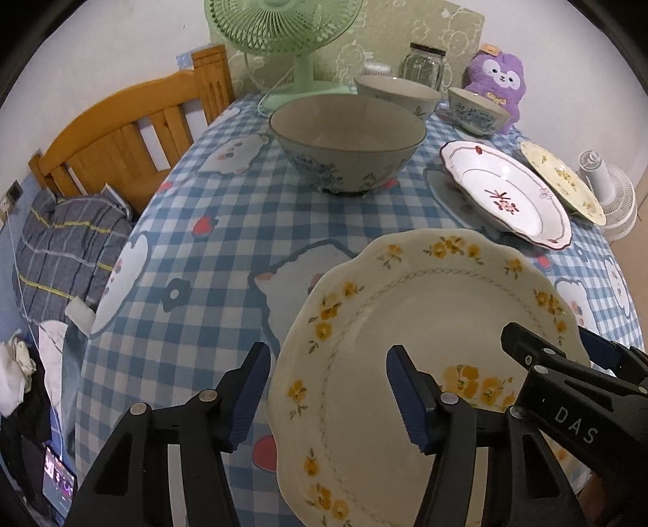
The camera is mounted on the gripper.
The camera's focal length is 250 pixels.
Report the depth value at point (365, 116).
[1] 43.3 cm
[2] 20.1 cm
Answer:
[2]
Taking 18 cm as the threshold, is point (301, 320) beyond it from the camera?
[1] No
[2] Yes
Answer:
[1]
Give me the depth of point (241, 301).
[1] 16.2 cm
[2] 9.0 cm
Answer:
[1]
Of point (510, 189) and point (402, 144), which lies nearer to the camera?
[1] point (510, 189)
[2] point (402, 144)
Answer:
[2]
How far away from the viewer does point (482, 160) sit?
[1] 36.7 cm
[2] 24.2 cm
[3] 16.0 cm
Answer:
[2]
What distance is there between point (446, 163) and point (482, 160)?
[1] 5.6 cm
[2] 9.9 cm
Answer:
[2]
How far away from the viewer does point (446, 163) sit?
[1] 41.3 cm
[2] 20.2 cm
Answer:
[2]
